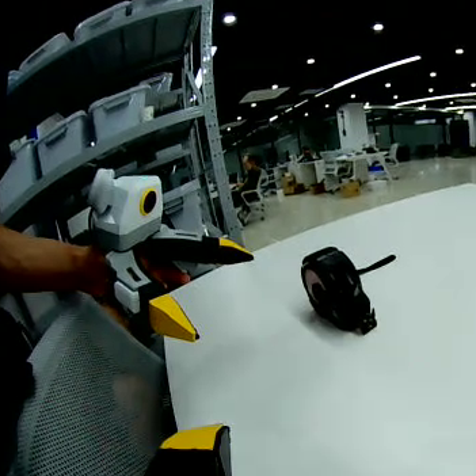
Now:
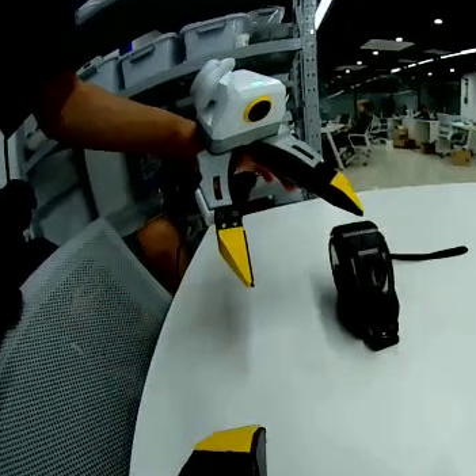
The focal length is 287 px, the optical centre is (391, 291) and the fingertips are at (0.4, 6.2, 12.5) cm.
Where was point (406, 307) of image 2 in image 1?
[370, 304]
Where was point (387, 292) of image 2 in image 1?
[357, 293]
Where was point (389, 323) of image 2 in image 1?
[367, 313]
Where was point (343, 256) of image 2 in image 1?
[323, 274]
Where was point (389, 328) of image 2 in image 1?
[369, 316]
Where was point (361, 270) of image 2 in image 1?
[339, 278]
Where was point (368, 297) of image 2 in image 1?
[348, 297]
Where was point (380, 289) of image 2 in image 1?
[353, 291]
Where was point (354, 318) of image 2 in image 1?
[343, 315]
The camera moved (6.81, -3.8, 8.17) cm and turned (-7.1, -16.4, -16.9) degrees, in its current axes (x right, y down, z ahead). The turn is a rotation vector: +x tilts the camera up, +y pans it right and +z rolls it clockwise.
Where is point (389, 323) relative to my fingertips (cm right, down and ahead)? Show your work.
Same point in image 1: (367, 313)
Lens distortion: small
Without the rotation = (367, 313) rotated by (7.1, 16.4, 16.9) degrees = (449, 282)
Shift in x = 449 - 389 = 60 px
Pixels from centre = 449 - 391 = 58 px
Depth = (focal length * move right - pixels from centre * move ahead) / shift = (287 * 6.81 - 58 * 8.17) / 60 = (1954.47 - 473.86) / 60 = 1480.61 / 60 = 24.7 cm
Right of the camera = (x - centre x) * depth / focal length = (389 - 391) * 24.7 / 287 = -0.2 cm
Down from the camera = (y - centre y) * depth / focal length = (323 - 291) * 24.7 / 287 = 2.8 cm
Offset = (right, down, depth) - fingertips = (-0.2, 2.8, 24.7) - (0.4, 6.2, 12.5) = (-0.6, -3.4, 12.2) cm
Between the fingers? no
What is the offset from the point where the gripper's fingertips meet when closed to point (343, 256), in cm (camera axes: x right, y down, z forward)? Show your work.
Same point in image 1: (323, 274)
Lens distortion: small
Without the rotation = (323, 274) rotated by (7.1, 16.4, 16.9) degrees = (418, 232)
Shift in x = 418 - 343 = 75 px
Pixels from centre = 418 - 391 = 27 px
Depth = (focal length * move right - pixels from centre * move ahead) / shift = (287 * 6.81 - 27 * 8.17) / 75 = (1954.47 - 220.59) / 75 = 1733.88 / 75 = 23.1 cm
Right of the camera = (x - centre x) * depth / focal length = (343 - 391) * 23.1 / 287 = -3.9 cm
Down from the camera = (y - centre y) * depth / focal length = (256 - 291) * 23.1 / 287 = -2.8 cm
Offset = (right, down, depth) - fingertips = (-3.9, -2.8, 23.1) - (0.4, 6.2, 12.5) = (-4.3, -9.0, 10.6) cm
Between the fingers? no
